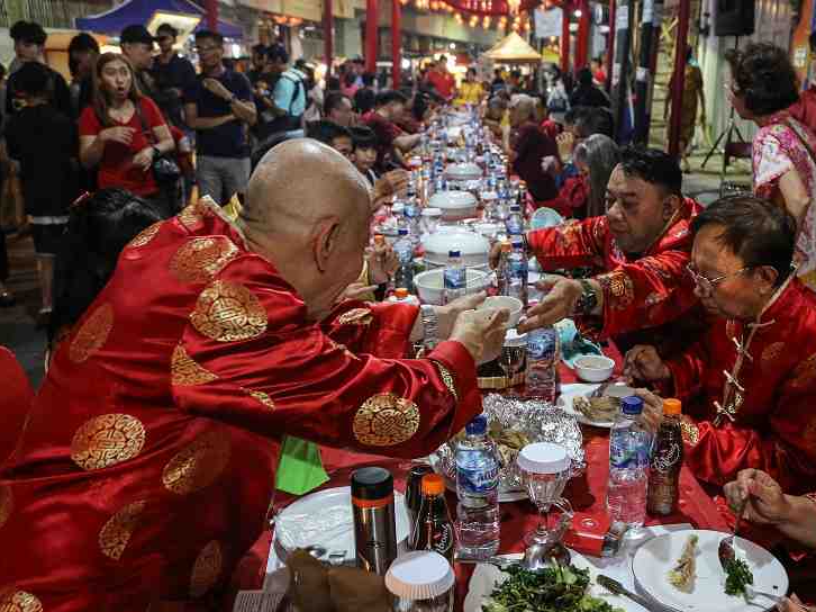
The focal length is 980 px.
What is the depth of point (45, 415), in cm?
135.5
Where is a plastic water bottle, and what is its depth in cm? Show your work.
Location: (478, 492)
Edge pixels: (478, 416), (479, 557)
Size in the image = √((479 − 478)² + (557 − 416)²) = 141 px
Physical size ≈ 21.9 cm
Depth = focal length × physical size / size in the image = 980 × 21.9 / 141 = 152.2 cm
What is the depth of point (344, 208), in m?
1.475
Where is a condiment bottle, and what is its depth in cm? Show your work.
Location: (667, 462)
Edge pixels: (660, 516), (673, 399)
Size in the image = √((673 − 660)² + (516 − 399)²) = 118 px
Physical size ≈ 19.8 cm
Depth = focal length × physical size / size in the image = 980 × 19.8 / 118 = 164.4 cm
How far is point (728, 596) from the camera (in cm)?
142.9
